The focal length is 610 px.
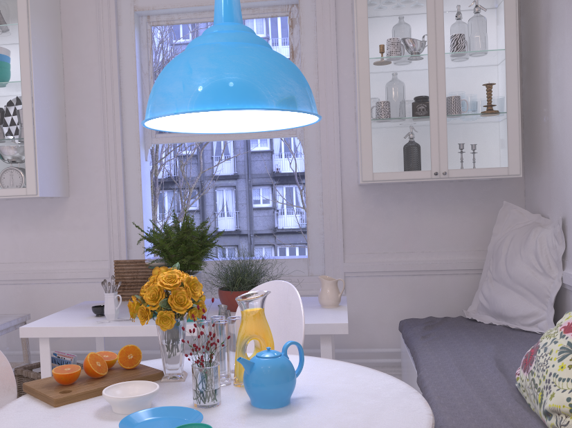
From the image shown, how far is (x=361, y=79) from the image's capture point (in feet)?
10.6

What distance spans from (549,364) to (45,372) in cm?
218

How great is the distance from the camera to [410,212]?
11.9ft

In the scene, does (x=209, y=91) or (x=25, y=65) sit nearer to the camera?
(x=209, y=91)

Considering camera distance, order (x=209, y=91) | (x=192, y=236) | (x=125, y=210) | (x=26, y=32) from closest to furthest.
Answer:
(x=209, y=91) < (x=192, y=236) < (x=26, y=32) < (x=125, y=210)

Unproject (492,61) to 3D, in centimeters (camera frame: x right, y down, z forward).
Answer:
(106, -78, 318)

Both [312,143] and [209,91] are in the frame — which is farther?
[312,143]

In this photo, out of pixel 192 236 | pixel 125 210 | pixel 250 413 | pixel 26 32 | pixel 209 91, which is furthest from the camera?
pixel 125 210

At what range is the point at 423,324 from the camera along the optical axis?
125 inches

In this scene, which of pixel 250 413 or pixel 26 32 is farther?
pixel 26 32

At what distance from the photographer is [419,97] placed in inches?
127

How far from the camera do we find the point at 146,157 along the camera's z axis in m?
3.90

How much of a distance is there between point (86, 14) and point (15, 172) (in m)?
1.11

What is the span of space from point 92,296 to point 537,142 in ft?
9.04

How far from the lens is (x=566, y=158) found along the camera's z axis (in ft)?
9.54

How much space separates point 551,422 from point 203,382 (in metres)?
0.95

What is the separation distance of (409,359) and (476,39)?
1658 mm

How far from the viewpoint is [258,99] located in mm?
1695

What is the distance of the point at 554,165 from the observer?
3068mm

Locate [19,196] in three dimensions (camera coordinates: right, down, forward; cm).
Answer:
(-152, -10, 344)

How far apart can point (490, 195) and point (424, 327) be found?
96cm

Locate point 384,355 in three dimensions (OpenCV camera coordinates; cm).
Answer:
(59, 85, 366)

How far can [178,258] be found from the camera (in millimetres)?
3148
